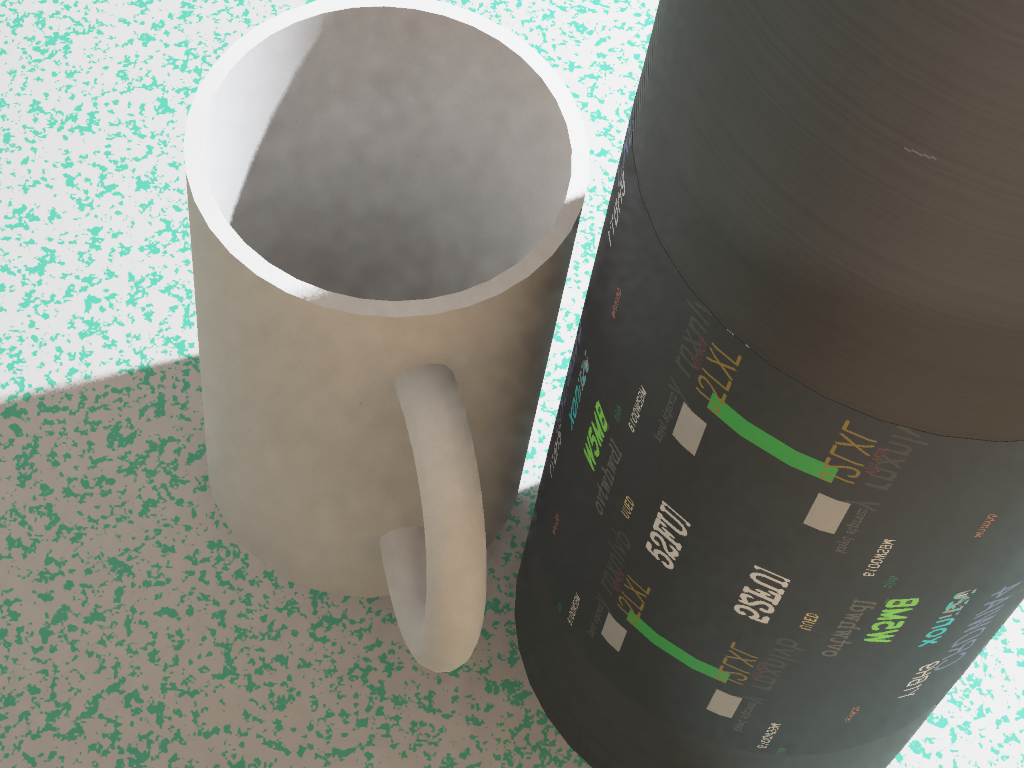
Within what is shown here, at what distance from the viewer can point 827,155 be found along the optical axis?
207 millimetres

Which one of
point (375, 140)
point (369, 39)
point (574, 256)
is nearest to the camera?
point (369, 39)

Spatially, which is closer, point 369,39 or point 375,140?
point 369,39

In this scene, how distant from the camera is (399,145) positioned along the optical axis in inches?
14.26

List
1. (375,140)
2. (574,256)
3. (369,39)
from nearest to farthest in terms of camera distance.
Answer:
1. (369,39)
2. (375,140)
3. (574,256)

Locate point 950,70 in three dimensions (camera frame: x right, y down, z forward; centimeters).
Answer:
(4.3, -3.1, 18.7)

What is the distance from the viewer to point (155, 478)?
0.40 m

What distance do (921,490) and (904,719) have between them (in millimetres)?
98

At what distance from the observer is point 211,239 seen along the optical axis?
304 millimetres

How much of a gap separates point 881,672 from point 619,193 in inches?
3.70

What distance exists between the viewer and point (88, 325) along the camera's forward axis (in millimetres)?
413

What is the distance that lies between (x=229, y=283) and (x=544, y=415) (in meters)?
0.12

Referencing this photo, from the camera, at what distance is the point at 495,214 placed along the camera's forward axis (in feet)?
1.20

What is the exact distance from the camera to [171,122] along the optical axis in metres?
0.44

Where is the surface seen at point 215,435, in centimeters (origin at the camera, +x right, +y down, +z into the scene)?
(-5.7, 1.0, 36.5)

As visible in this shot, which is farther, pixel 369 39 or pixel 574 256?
pixel 574 256

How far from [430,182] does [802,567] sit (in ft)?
0.43

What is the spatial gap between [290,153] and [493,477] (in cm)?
7.3

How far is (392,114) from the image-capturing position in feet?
1.16

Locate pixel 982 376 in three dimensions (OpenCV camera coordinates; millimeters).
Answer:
(56, -1, 225)

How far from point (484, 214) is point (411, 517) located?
6.1 centimetres

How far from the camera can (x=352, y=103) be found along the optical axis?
1.150ft

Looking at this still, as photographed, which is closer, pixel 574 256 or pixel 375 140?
pixel 375 140
